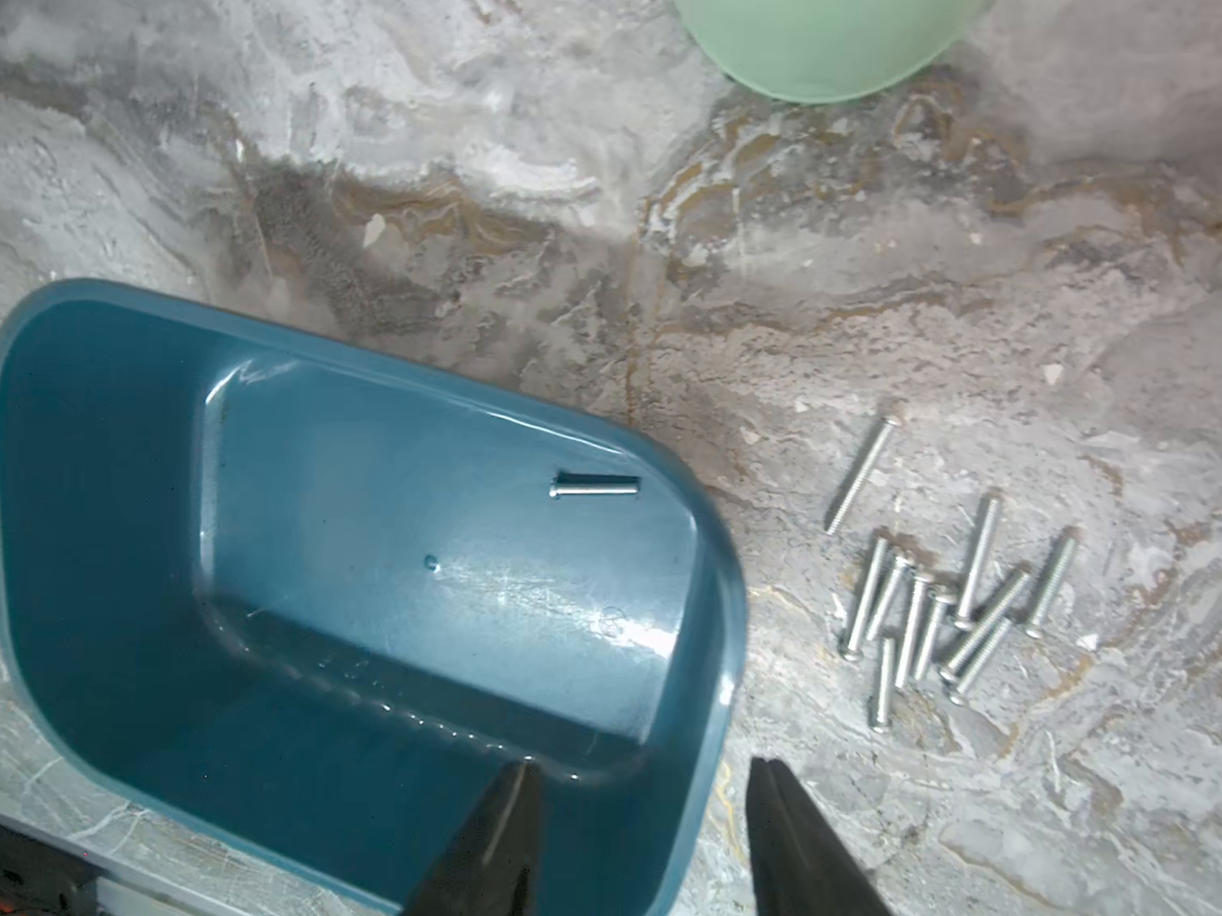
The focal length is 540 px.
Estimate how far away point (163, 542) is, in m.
0.223
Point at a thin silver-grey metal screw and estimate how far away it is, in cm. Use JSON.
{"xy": [1059, 560], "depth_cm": 17.8}
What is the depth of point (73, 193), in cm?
22.7
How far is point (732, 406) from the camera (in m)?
0.192
